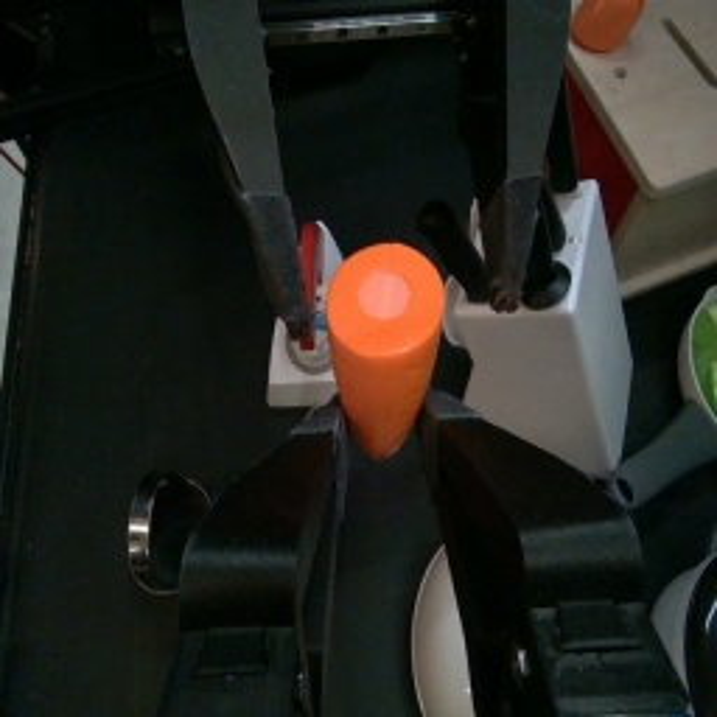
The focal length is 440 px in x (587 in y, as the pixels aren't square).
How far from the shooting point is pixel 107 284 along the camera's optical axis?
15.01 inches

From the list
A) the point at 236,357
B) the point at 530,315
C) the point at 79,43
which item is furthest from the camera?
the point at 79,43

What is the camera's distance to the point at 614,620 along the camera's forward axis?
7.0 centimetres

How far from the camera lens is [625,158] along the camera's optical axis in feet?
0.818

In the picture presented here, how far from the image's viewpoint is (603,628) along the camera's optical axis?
70 mm

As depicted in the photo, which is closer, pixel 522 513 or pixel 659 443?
pixel 522 513

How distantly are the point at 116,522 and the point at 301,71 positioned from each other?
0.374m

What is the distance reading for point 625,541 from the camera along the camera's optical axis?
72 mm

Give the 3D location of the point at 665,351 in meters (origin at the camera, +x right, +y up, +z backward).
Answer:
(0.219, 0.003, -0.313)

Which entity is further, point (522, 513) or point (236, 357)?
point (236, 357)

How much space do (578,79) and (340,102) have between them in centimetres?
24.8

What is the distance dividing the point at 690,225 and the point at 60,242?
1.653 ft

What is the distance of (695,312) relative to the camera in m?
0.283

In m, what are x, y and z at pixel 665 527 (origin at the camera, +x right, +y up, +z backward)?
(0.191, -0.081, -0.274)

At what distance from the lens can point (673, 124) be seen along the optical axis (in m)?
0.248

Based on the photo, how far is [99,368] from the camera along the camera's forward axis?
351 millimetres

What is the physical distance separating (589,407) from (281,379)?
0.197 metres

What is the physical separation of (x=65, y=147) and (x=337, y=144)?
0.930 feet

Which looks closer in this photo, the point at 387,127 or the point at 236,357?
the point at 236,357

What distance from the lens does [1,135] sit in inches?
17.82

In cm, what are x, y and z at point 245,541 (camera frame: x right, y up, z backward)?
(-1.9, -2.3, -7.4)

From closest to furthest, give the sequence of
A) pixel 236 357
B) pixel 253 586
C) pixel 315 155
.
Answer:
pixel 253 586 < pixel 236 357 < pixel 315 155

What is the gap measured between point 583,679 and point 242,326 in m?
0.325
